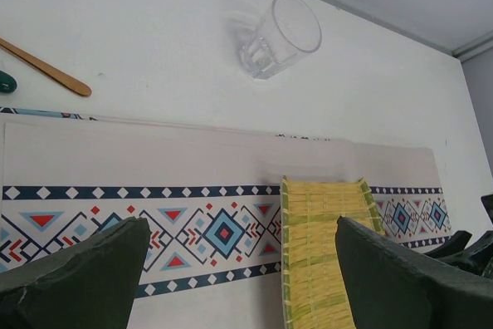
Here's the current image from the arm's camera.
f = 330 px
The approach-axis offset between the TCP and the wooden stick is fourteen centimetres.
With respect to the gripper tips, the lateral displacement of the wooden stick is fifteen centimetres left.
